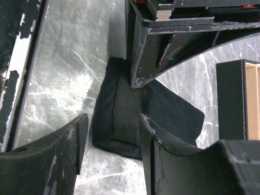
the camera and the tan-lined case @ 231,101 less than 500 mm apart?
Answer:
yes
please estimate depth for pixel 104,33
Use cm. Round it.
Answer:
19
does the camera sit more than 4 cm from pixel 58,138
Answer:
yes
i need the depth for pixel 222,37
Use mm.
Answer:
143
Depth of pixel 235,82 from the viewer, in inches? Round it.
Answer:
13
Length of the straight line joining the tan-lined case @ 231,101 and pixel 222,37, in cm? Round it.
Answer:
23
